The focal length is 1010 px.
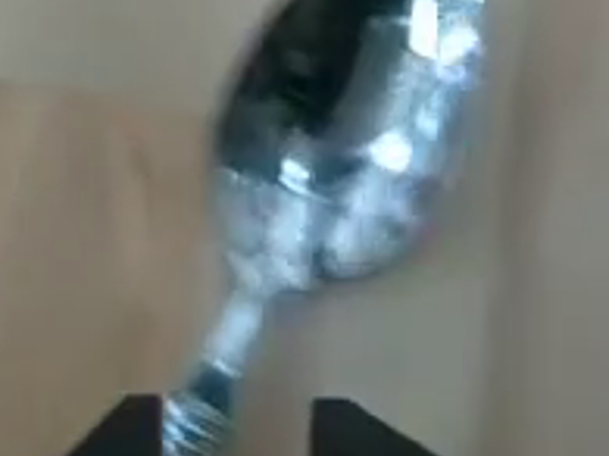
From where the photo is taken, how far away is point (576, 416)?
155 millimetres

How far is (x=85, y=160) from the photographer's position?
154 mm

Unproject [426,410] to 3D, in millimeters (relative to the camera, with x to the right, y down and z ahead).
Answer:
(17, 27, 153)

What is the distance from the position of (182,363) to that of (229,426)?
0.012 m

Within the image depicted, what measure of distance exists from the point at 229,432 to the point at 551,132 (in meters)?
0.067

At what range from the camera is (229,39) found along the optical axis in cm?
16.1

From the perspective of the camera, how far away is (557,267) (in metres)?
0.159

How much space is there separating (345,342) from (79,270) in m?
0.041

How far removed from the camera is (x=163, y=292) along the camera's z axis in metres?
0.152

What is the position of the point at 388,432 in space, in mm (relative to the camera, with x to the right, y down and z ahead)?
(8, 19, 98)

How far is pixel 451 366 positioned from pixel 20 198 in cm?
7.0

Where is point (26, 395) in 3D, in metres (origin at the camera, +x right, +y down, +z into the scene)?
(-0.042, 0.025, 0.147)

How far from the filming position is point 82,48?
158 millimetres

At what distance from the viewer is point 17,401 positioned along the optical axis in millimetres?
146

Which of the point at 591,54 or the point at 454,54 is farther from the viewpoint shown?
the point at 591,54

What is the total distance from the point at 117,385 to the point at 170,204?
0.094 feet

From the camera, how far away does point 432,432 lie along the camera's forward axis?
153 millimetres

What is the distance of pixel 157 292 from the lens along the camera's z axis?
152mm

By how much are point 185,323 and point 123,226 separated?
0.058ft
